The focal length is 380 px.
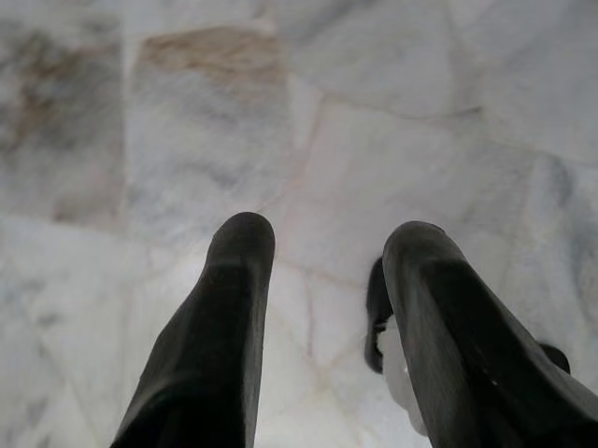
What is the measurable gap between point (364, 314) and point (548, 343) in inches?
11.79

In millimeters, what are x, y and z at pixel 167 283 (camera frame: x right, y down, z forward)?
(-231, 99, 662)

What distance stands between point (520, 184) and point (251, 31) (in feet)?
1.766

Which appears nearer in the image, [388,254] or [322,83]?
[388,254]

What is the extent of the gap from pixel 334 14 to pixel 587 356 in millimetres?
711

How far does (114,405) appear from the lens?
665 millimetres

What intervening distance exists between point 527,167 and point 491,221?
0.109 metres

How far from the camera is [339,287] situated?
63.7 centimetres

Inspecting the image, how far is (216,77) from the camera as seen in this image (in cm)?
67.4

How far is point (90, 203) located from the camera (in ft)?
2.240

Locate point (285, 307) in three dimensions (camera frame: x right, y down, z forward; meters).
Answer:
(-0.024, 0.138, 0.643)

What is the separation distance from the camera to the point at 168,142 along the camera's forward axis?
0.674 m

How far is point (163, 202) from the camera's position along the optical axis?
66.8 cm

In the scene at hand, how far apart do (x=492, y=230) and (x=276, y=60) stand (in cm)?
47.5

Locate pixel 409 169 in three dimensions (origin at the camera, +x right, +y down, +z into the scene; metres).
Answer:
(0.188, -0.098, 0.640)

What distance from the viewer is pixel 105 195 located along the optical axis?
680 mm

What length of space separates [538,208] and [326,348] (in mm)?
423

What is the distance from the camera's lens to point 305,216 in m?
0.647

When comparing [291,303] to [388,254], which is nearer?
[388,254]

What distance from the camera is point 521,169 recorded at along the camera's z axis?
62.6 centimetres

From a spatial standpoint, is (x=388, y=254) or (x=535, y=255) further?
(x=535, y=255)
